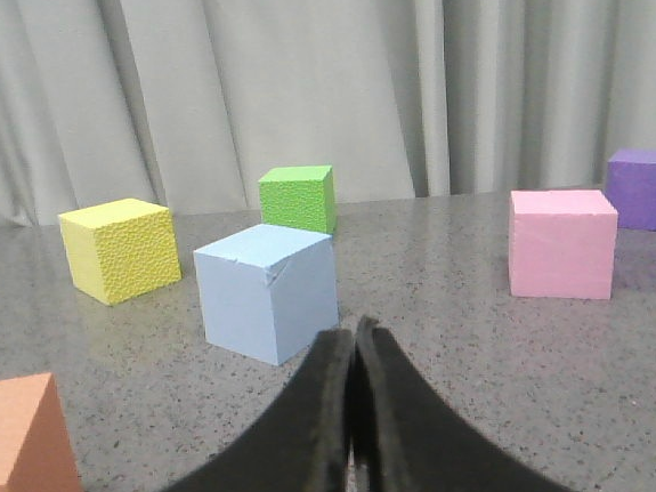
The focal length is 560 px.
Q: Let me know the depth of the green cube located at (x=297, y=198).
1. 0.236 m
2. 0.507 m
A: 2.
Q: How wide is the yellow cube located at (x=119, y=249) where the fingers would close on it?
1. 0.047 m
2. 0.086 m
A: 2.
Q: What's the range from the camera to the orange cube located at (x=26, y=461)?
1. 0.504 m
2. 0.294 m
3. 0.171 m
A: 3.
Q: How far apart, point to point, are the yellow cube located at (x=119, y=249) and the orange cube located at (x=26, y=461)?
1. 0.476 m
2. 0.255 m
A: 2.
